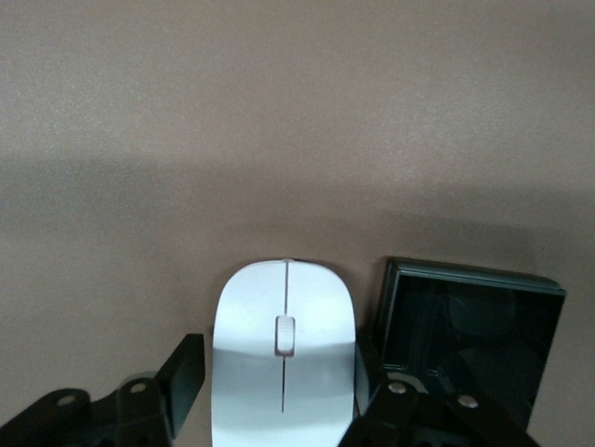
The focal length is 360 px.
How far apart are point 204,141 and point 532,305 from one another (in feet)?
0.485

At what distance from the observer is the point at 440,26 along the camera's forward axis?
0.459 feet

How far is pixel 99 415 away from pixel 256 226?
82 mm

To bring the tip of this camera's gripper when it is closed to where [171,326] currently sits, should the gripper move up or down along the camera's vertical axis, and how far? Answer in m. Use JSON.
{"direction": "up", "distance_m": 0.019}

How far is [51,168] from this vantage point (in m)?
0.144

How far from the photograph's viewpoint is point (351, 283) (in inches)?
6.10

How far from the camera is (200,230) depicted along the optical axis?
0.150 meters

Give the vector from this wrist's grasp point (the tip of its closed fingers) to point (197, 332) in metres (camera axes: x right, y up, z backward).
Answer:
(-0.034, 0.016, 0.008)

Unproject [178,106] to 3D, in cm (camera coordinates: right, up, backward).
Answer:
(-4.8, 4.8, -14.2)

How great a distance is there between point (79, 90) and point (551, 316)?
209mm

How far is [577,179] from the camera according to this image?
151 millimetres

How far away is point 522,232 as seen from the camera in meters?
0.154

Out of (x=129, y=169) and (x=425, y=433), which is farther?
(x=129, y=169)

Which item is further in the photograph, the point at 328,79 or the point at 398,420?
the point at 328,79

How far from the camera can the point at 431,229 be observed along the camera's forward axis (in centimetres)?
15.2

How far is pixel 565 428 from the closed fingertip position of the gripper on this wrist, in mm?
139

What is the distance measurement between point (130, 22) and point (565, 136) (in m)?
0.180

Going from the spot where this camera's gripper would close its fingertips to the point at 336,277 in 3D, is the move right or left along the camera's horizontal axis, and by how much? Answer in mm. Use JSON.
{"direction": "right", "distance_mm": 24}

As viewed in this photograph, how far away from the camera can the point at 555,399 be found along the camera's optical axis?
166mm

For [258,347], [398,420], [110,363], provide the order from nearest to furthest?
[398,420], [258,347], [110,363]

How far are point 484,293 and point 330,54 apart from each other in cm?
11.3

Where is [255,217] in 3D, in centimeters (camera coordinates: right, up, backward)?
(-1.9, 0.4, -14.9)

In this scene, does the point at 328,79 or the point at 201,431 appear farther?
the point at 201,431

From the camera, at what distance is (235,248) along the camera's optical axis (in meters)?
0.151

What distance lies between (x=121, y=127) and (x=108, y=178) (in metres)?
0.021

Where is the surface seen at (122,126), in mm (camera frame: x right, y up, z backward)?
(-71, 40, -142)

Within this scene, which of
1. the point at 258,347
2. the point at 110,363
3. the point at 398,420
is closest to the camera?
the point at 398,420
